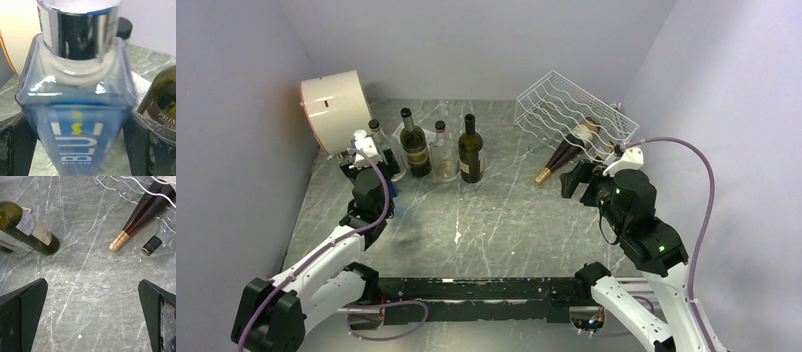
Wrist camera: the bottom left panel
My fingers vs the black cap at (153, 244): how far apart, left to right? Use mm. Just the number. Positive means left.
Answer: -137
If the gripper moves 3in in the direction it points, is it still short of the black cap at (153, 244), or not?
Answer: yes
